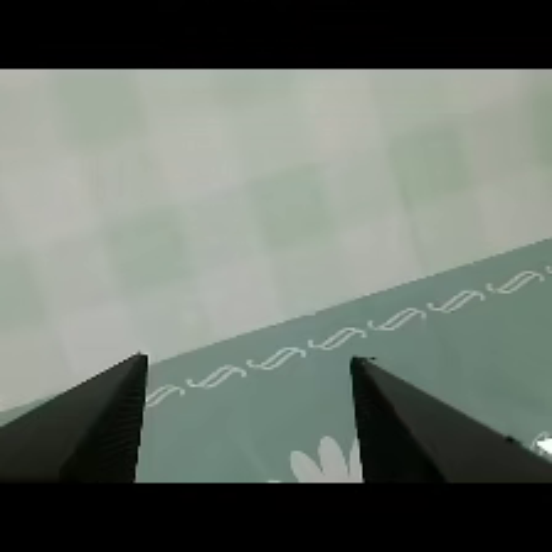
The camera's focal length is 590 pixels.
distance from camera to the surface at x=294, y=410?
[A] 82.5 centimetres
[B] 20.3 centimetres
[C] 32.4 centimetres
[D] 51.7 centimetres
C
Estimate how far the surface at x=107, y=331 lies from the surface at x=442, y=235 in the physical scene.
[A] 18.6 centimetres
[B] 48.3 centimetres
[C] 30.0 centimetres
A
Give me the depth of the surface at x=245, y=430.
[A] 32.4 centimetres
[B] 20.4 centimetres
A
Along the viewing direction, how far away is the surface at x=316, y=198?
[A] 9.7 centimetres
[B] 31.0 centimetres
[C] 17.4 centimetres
B
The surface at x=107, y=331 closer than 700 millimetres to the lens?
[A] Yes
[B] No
A
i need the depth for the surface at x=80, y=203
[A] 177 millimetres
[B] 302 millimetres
B
